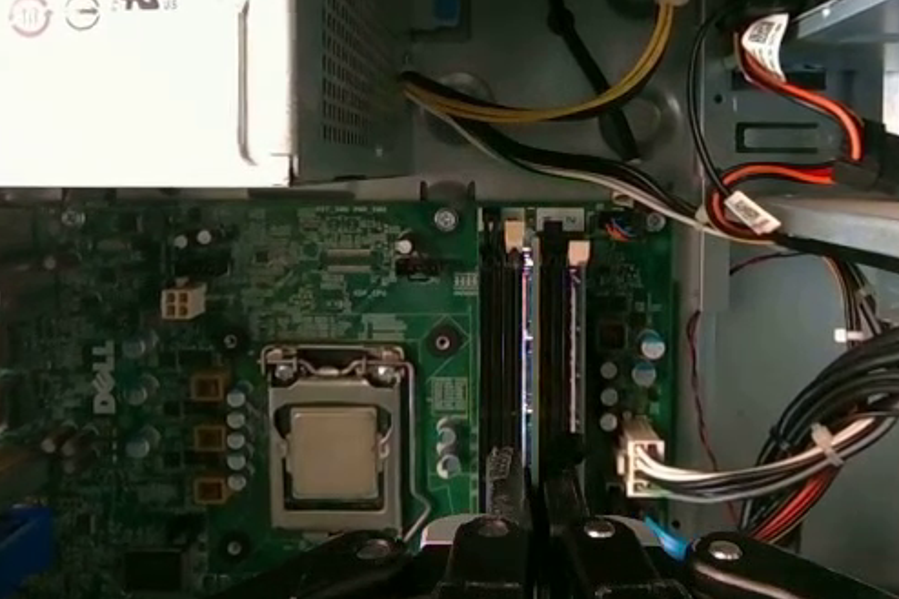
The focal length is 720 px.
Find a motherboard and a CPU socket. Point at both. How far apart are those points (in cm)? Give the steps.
Motherboard: pixel (241, 383), depth ≈ 25.3 cm
CPU socket: pixel (333, 395), depth ≈ 24.9 cm
Difference in the image plane ≈ 3.4 cm
Depth difference = 25.3 - 24.9 = 0.4 cm
Total distance = √(difference in the image plane² + depth difference²) = √(3.4² + 0.4²) = 3.4 cm
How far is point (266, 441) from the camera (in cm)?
25.4
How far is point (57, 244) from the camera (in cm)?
25.4
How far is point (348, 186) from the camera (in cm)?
25.4
